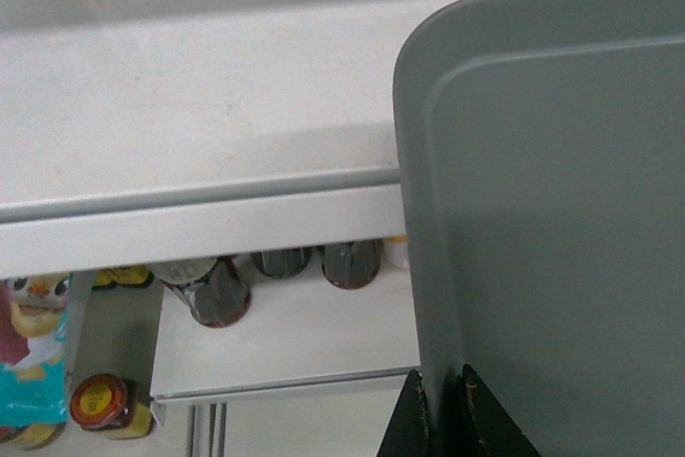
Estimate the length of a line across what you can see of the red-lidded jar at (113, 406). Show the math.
Actual size ≈ 7.9 cm
Edge pixels: (105, 435), (121, 378)
Size in pixels = √((121 − 105)² + (435 − 378)²) = 59 px
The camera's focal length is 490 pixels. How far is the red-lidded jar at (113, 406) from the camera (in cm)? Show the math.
Depth = focal length × actual size / size in pixels = 490 × 7.9 / 59 = 65.6 cm
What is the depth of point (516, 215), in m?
0.122
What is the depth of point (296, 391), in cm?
50.0
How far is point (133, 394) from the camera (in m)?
0.667
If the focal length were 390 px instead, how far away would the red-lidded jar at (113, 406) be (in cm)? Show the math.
Depth = focal length × actual size / size in pixels = 390 × 7.9 / 59 = 52.2 cm
